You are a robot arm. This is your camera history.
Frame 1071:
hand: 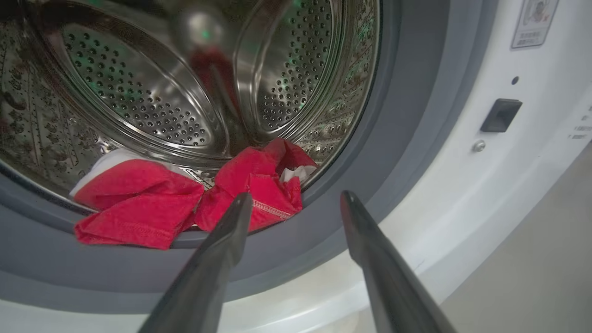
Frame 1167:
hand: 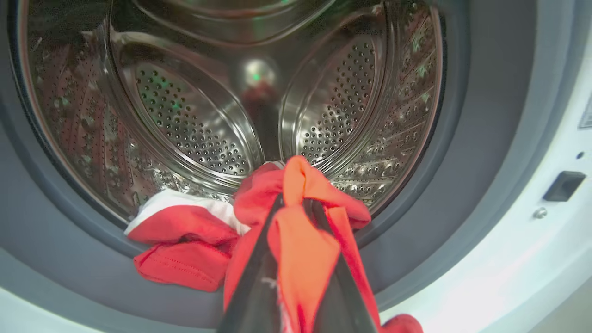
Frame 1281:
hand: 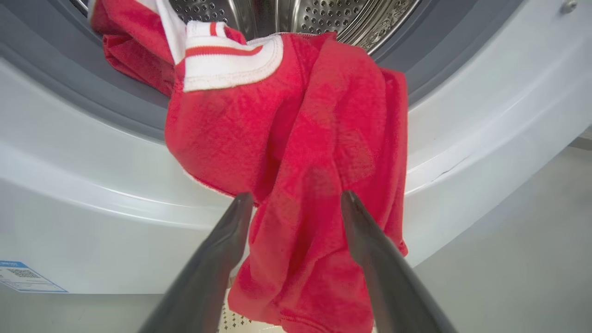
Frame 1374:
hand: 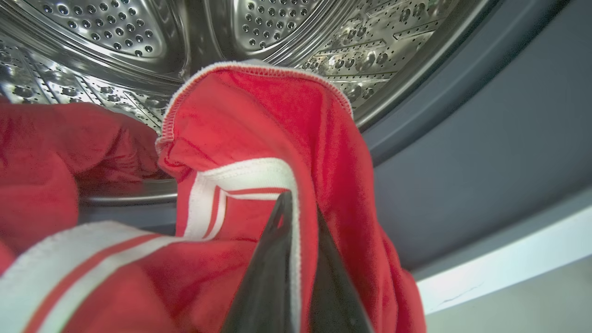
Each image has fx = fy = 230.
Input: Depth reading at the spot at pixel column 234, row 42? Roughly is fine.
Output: 32 cm.
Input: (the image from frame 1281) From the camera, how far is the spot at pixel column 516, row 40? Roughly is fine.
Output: 13 cm.
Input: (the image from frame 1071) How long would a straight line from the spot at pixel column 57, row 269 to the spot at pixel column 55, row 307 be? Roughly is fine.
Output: 3 cm.
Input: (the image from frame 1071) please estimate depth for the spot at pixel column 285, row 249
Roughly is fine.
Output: 19 cm.
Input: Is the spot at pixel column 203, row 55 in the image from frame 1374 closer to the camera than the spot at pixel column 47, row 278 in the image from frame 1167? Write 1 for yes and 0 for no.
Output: 0
